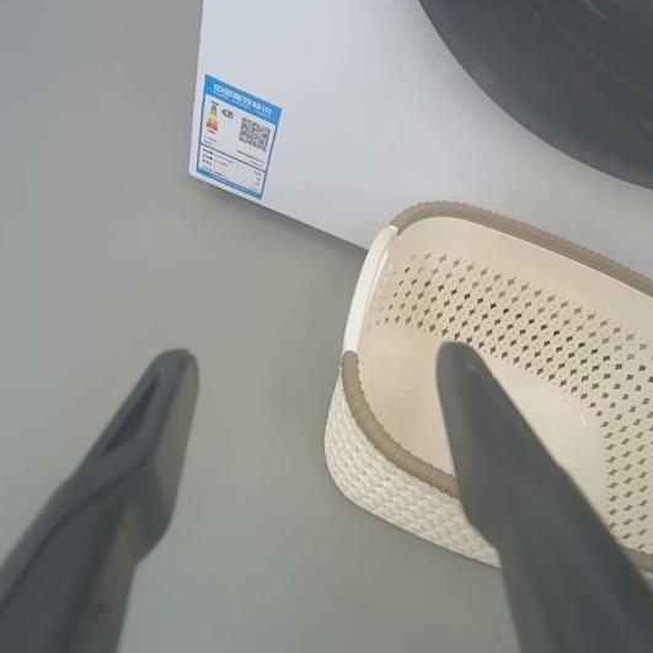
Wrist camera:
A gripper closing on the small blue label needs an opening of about 6.3 cm.
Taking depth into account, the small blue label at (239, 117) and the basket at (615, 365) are 35.9 cm apart.
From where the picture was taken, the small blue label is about 46.3 cm away.
